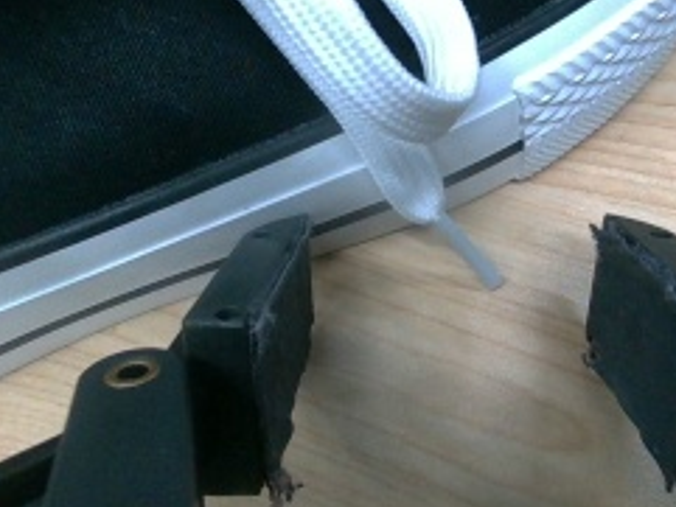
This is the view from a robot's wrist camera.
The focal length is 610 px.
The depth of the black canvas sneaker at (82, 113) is 8.5cm.
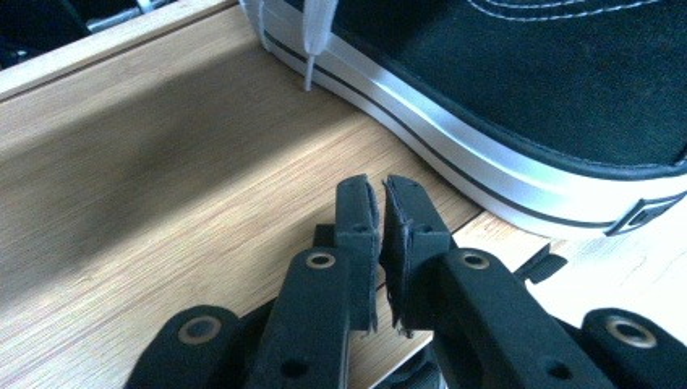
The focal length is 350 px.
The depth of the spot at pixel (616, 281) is 27.8cm.
